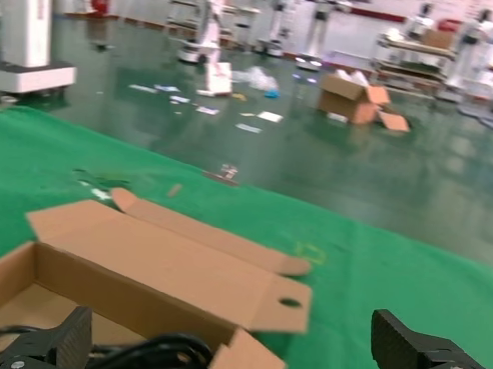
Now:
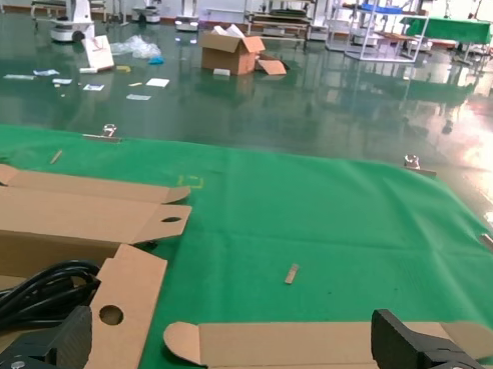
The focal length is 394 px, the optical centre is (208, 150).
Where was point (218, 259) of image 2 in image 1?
[337, 366]
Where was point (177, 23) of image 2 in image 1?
[299, 60]
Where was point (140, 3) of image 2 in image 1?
[266, 36]
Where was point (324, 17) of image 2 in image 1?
[461, 77]
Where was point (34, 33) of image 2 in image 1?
[163, 50]
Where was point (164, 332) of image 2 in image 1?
out of view
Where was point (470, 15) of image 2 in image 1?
out of view
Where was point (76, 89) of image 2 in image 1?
[189, 108]
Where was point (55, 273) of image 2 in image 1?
[163, 344]
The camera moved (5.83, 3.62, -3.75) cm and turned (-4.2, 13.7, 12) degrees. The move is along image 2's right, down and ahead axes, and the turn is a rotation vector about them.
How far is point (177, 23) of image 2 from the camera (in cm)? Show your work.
Match in image 1: (299, 60)
Lens distortion: small
Without the rotation = (299, 60) rotated by (4.2, -13.7, -12) degrees = (181, 24)
Disparity in x = 181 - 177 = 4 px, too small to triangulate
Estimated depth ~ 571.6 cm
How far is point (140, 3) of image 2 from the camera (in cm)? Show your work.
Match in image 1: (266, 36)
Lens distortion: small
Without the rotation = (266, 36) rotated by (4.2, -13.7, -12) degrees = (143, 4)
Disparity in x = 143 - 140 = 3 px, too small to triangulate
Estimated depth ~ 574.2 cm
